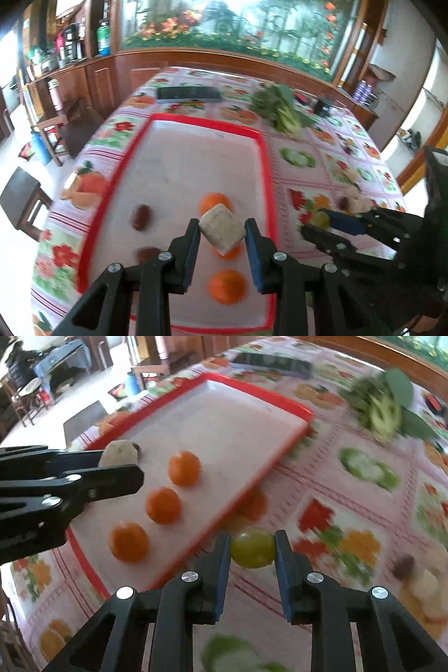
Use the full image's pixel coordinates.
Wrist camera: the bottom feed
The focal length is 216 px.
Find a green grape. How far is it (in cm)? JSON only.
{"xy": [252, 547], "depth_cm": 10.7}
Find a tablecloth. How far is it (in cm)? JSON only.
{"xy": [356, 500], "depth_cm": 20.4}
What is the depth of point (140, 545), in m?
0.153
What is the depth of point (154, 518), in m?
0.173
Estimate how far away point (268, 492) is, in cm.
21.3
